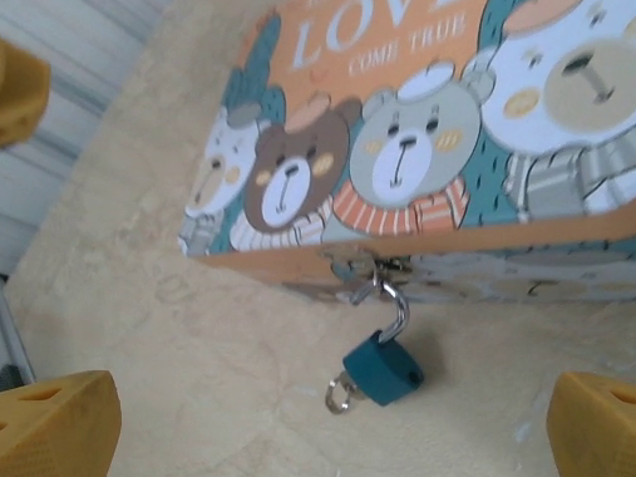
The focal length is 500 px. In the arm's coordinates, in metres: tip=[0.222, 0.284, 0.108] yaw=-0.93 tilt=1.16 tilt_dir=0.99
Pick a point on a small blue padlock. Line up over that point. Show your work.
Small blue padlock: pixel (380, 373)
Where the gripper would land: (524, 452)
Offset right in the image ≈ -0.037 m
Offset up in the image ≈ 0.026 m
Image right, in the arm's axes = (cos(yaw), sin(yaw)) = (cos(-0.93), sin(-0.93)) = (0.598, -0.802)
Image up, in the arm's axes = (-sin(yaw), cos(yaw)) = (0.802, 0.598)
Move = offset right · image right + offset up · image up = -0.037 · (0.598, -0.802) + 0.026 · (0.802, 0.598) = (-0.001, 0.045) m
Target = tip + move = (0.222, 0.284) + (-0.001, 0.045) = (0.221, 0.329) m
Length of the move = √((-0.001)² + 0.045²) = 0.045 m
Already lined up (within 0.02 m)? 0.045 ≥ 0.02, so no
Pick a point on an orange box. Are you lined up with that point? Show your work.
Orange box: pixel (453, 113)
Where the gripper would land: (524, 452)
Offset right in the image ≈ 0.024 m (as if seen from straight overhead; perspective puts the point's pixel left of the landing spot)
Offset up in the image ≈ 0.076 m
Image right, in the arm's axes = (cos(yaw), sin(yaw)) = (cos(-0.93), sin(-0.93)) = (0.598, -0.802)
Image up, in the arm's axes = (-sin(yaw), cos(yaw)) = (0.802, 0.598)
Move = offset right · image right + offset up · image up = 0.024 · (0.598, -0.802) + 0.076 · (0.802, 0.598) = (0.075, 0.026) m
Target = tip + move = (0.222, 0.284) + (0.075, 0.026) = (0.297, 0.310) m
Length of the move = √(0.075² + 0.026²) = 0.079 m
Lined up (within 0.02 m)? 0.079 ≥ 0.02, so no
